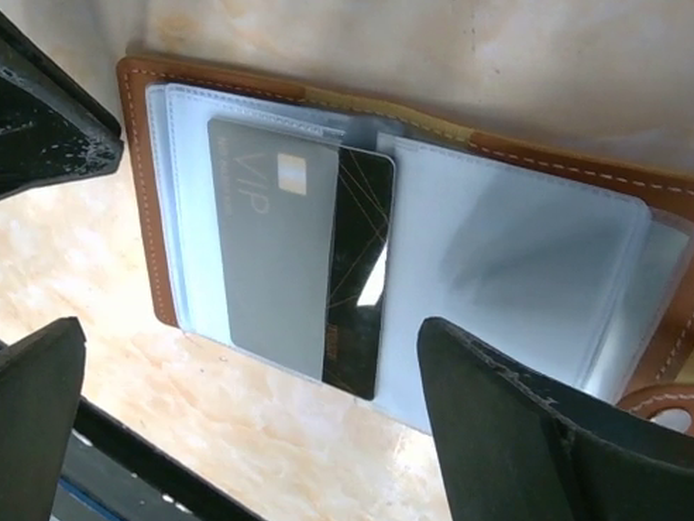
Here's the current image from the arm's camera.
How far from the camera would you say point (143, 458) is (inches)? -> 12.5 in
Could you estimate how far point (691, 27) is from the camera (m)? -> 0.121 m
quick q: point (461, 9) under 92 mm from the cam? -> no
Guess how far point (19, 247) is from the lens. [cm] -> 24.8 cm
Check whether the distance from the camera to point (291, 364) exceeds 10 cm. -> yes
